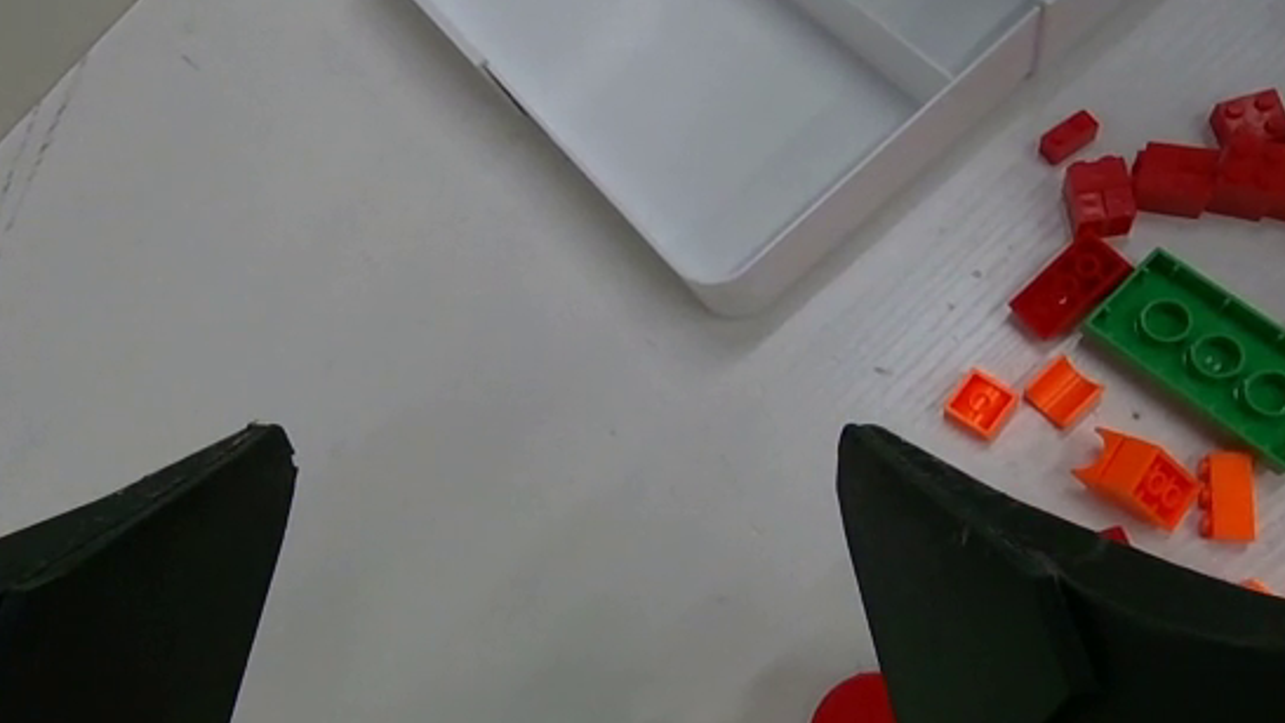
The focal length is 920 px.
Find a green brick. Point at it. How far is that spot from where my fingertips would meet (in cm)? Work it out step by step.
Where the fingertips would meet: pixel (556, 446), depth: about 14.9 cm
Green brick: pixel (1168, 321), depth: about 26.5 cm
Forward = object depth - fingertip depth = 26.5 - 14.9 = 11.6 cm
Right of the fingertips: about 17.3 cm
Down from the fingertips: about -2.3 cm
Total distance = sqrt(forward^2 + right^2 + down^2) = sqrt(11.6^2 + 17.3^2 + (-2.3)^2) = 21.0 cm
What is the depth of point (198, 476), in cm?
12.0
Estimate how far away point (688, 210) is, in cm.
33.5
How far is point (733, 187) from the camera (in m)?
0.331
